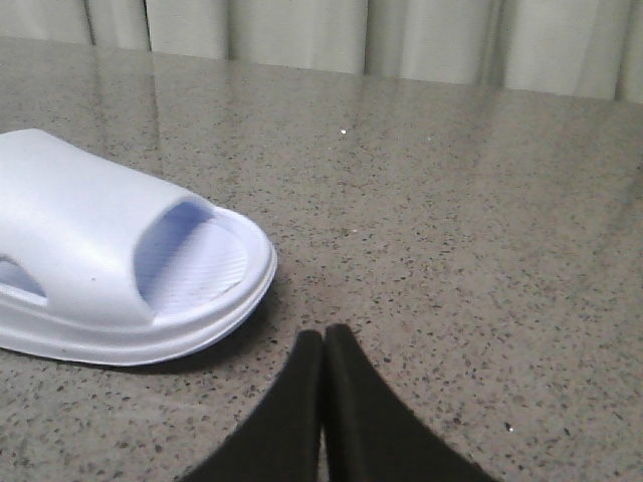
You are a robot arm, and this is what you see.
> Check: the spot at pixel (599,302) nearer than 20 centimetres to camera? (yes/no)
no
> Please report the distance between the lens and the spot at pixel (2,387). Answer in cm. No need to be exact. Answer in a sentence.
The distance from the camera to the spot at pixel (2,387) is 18 centimetres.
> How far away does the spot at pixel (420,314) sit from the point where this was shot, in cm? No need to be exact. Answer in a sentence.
Relative to the camera, the spot at pixel (420,314) sits at a depth of 22 centimetres.
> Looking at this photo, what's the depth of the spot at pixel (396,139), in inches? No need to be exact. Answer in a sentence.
The spot at pixel (396,139) has a depth from the camera of 16 inches.
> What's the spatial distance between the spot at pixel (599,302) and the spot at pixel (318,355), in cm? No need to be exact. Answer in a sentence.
The real-world distance between the spot at pixel (599,302) and the spot at pixel (318,355) is approximately 20 centimetres.
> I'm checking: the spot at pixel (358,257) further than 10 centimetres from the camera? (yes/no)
yes
